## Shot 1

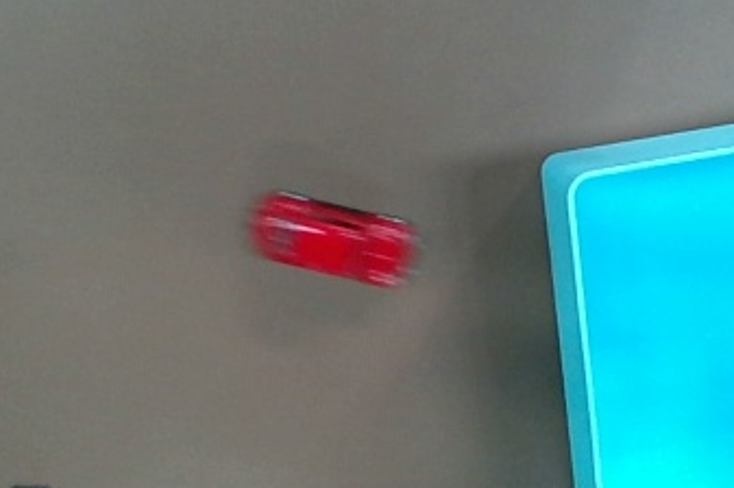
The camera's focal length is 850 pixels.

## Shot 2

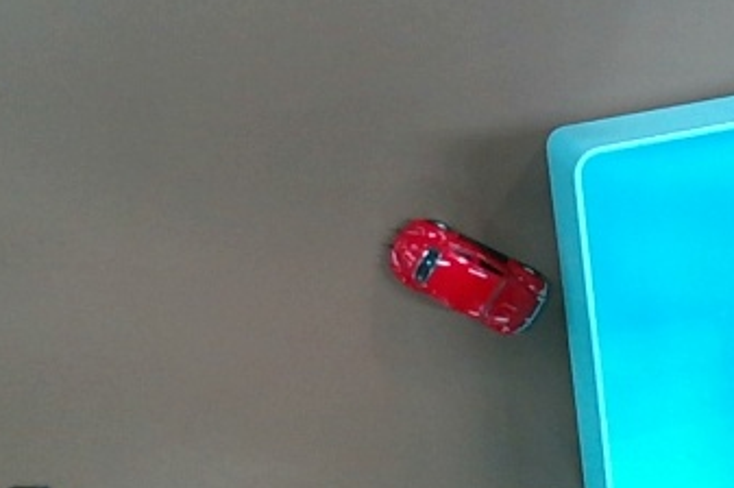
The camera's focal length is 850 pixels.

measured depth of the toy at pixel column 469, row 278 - 54.7 cm
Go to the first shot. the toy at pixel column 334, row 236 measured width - 4.6 cm
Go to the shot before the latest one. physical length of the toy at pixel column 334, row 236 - 11.6 cm
